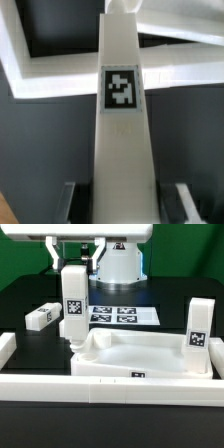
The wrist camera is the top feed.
the point at 50,114 / the point at 24,133 distance (inches):
2.6
the point at 61,62 depth (from camera) (inches):
9.1
closer to camera (the point at 73,180 vs the point at 209,69):
point at 209,69
the point at 215,93 distance from lens (inches):
10.8
extra camera distance the point at 24,133 compared to the point at 154,15 (inches):
4.0
the point at 50,114 range from camera (inches):
11.5
